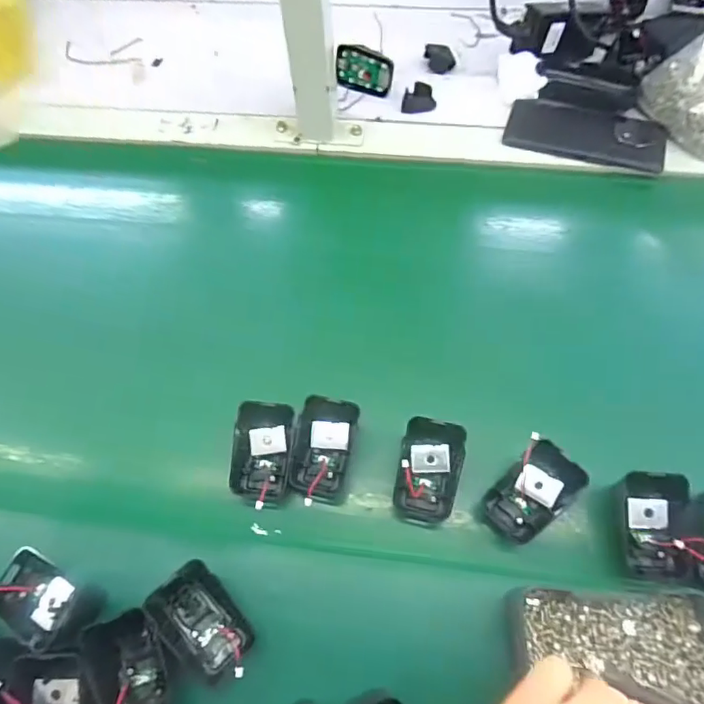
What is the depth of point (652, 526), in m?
0.345
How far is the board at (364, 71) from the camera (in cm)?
59.7
